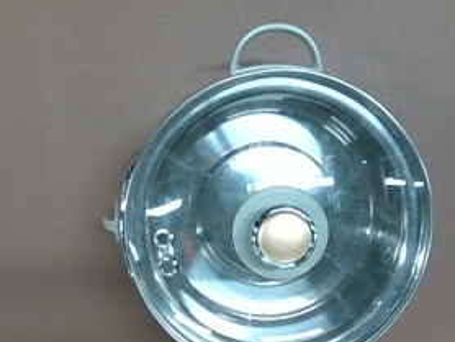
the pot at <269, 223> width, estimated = 246 mm
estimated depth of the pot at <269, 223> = 447 mm
